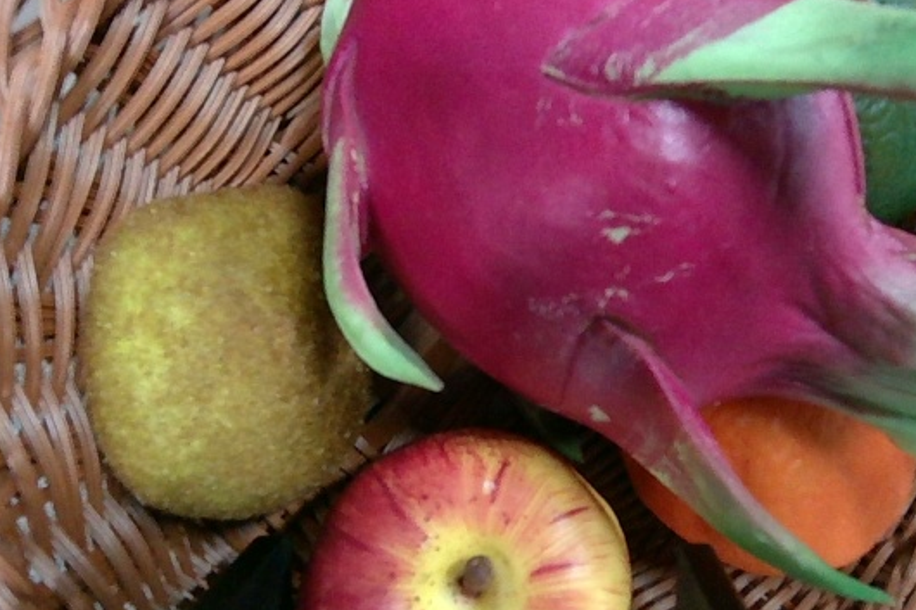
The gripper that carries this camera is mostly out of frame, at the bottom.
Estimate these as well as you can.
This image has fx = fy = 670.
The off-center distance of the orange at 823,469 from the gripper centerline is 7.7 centimeters right.
The left-right offset of the brownish-green kiwi-like fruit at 229,386 with respect to the end effector is 4.3 centimeters left.
From the viewpoint of this photo, the orange at 823,469 is 15.1 centimeters away.
Laterally, the apple at 462,607 lies away from the gripper tips by 0.2 centimeters left.
